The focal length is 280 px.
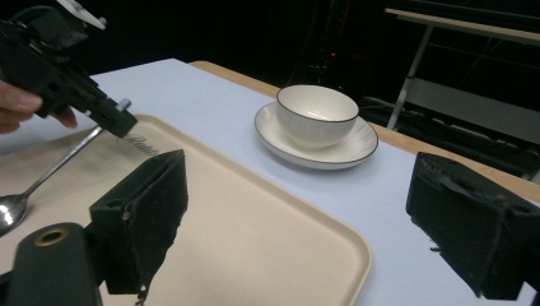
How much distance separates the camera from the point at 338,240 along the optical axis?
0.275 metres

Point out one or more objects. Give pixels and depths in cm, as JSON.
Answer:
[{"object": "spoon", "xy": [45, 175], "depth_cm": 27.4}]

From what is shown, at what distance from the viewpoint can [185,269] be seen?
0.234m

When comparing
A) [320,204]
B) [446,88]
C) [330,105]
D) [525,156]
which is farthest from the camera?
[525,156]

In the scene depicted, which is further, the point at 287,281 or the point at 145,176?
the point at 287,281

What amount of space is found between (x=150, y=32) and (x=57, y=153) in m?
0.906

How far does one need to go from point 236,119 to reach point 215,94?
101 mm

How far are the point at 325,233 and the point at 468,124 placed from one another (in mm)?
2023

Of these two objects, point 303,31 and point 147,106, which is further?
point 303,31

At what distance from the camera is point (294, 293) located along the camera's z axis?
226mm

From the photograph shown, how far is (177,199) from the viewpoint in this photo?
0.291ft

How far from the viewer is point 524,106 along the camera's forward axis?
154.8cm

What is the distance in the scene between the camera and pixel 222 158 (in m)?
0.353

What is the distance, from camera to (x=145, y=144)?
14.69 inches

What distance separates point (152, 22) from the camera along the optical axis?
1.071 meters

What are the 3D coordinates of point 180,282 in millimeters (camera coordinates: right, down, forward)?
(-73, 105, 225)

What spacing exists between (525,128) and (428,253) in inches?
61.79

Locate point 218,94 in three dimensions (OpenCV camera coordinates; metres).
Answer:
(-0.097, -0.114, 0.535)
